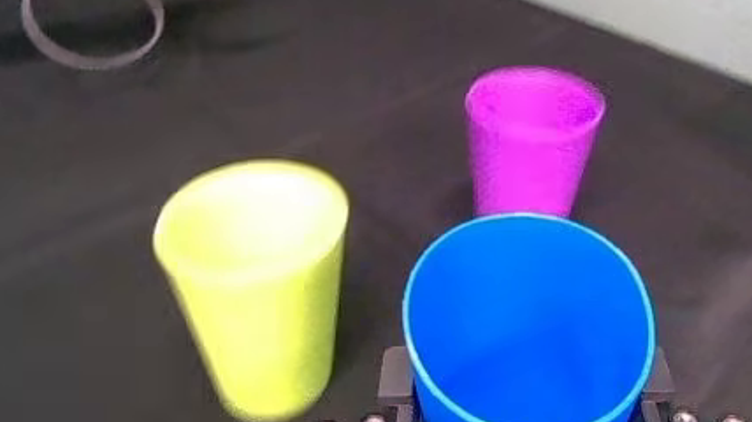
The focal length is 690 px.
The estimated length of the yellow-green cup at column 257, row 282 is 3.8 inches.
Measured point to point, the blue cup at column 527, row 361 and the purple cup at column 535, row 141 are 4.7 inches apart.
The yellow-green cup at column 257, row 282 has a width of 2.3 inches.
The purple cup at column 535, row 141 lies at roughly 11.8 inches from the camera.
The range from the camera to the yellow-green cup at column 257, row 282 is 8.3 inches.
